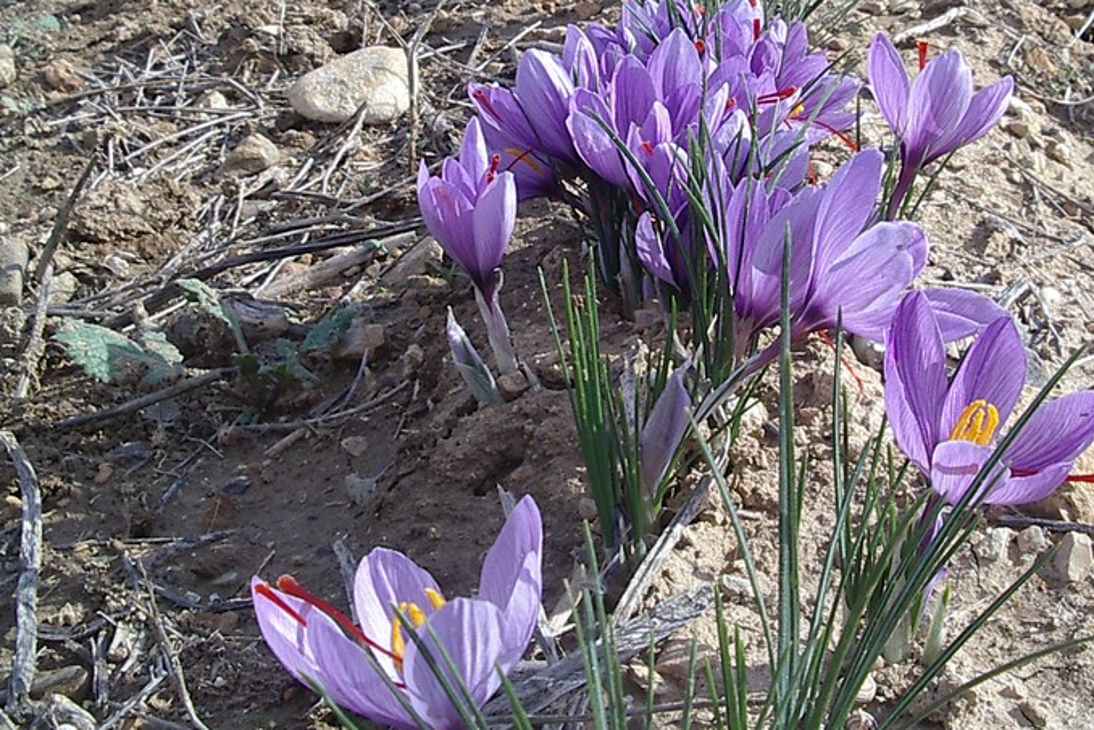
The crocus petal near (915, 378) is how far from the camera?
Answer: 35.8 centimetres
